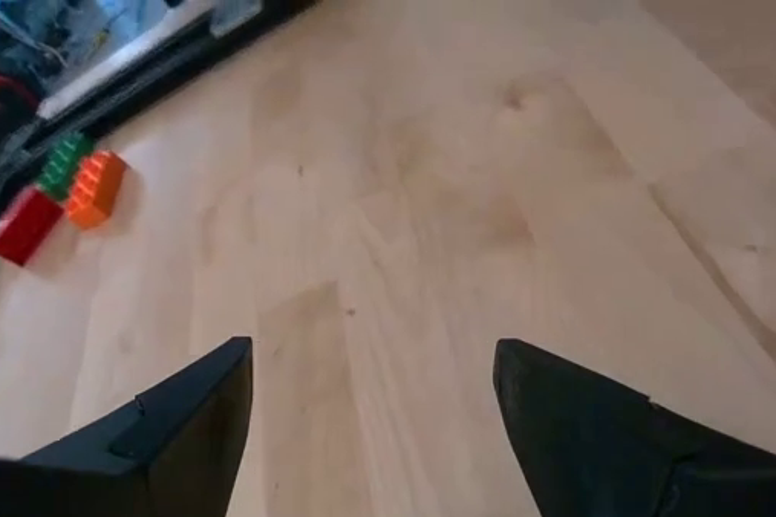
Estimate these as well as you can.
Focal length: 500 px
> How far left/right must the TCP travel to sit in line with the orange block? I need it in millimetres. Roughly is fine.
Lining my fingers up with the orange block takes a sideways move of 204 mm to the left.
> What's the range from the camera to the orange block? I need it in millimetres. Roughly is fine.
Relative to the camera, the orange block sits at a depth of 392 mm.
